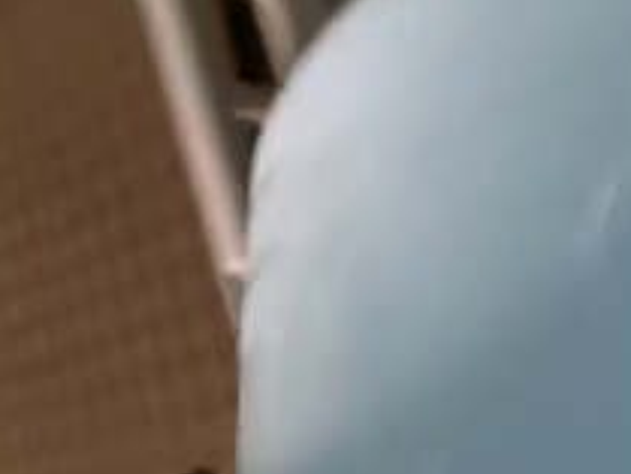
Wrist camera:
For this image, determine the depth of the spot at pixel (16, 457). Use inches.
The depth is 17.7 inches.
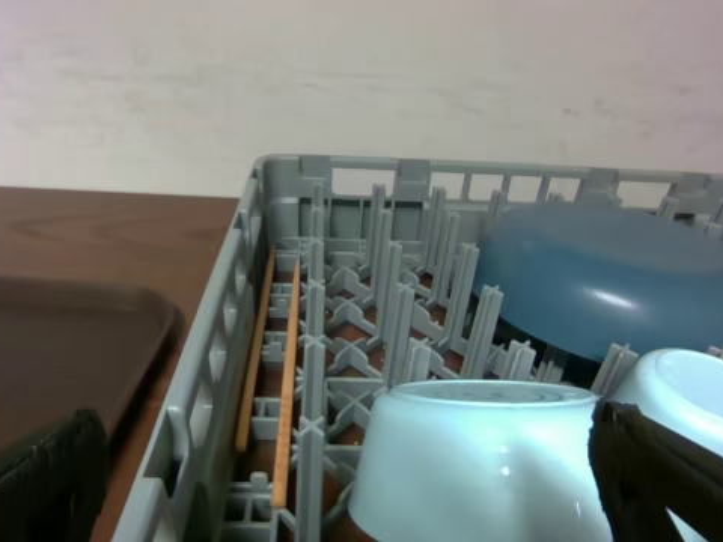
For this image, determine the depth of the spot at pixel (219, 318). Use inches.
The depth is 10.0 inches.
